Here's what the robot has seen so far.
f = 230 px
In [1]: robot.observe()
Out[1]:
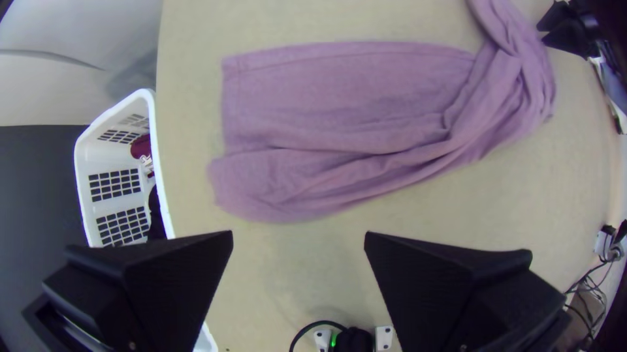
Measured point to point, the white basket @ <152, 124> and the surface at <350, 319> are 16.8 inches apart.
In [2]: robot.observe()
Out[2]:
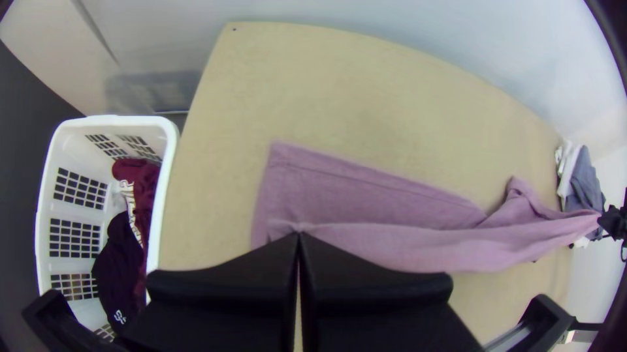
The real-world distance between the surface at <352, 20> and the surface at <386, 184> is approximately 13.2 inches.
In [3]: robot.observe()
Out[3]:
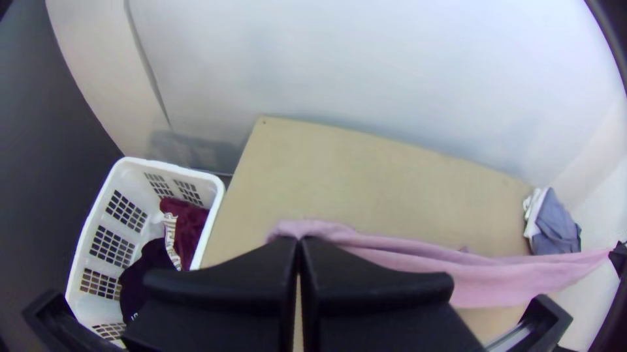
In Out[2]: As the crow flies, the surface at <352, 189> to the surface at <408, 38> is 14.6 inches.
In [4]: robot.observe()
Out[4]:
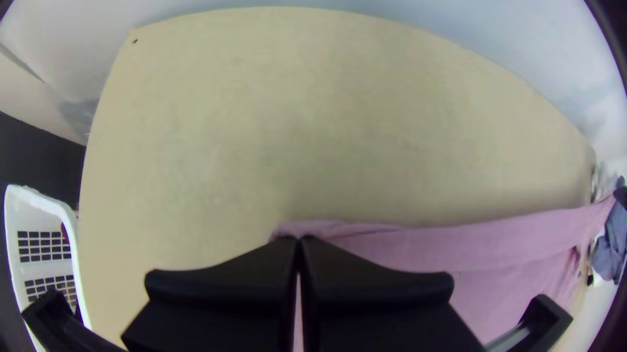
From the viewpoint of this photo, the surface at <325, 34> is 6.9 inches away.
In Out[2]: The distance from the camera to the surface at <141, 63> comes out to 18.6 inches.
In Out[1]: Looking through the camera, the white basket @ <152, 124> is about 12.2 inches away.
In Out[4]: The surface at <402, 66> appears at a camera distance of 6.8 inches.
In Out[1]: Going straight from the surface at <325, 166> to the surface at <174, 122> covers 9.1 inches.
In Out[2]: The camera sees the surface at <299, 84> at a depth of 12.9 inches.
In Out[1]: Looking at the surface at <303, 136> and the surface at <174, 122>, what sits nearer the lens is the surface at <303, 136>.
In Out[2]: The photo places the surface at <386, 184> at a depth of 11.6 inches.
